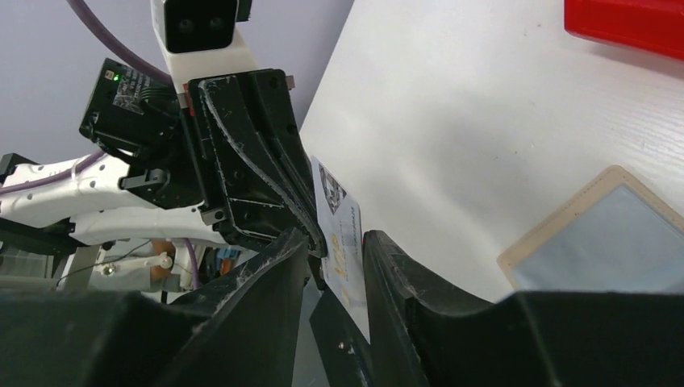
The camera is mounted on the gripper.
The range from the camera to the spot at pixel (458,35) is 36.4 cm.
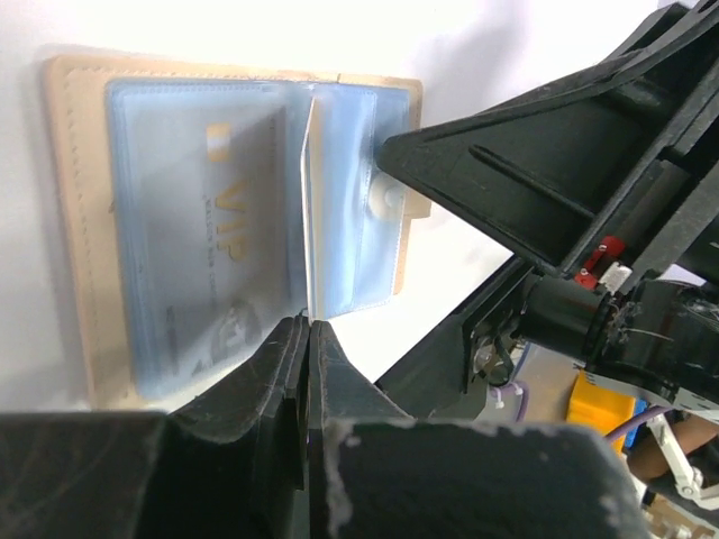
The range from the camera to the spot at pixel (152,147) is 13.1 cm.
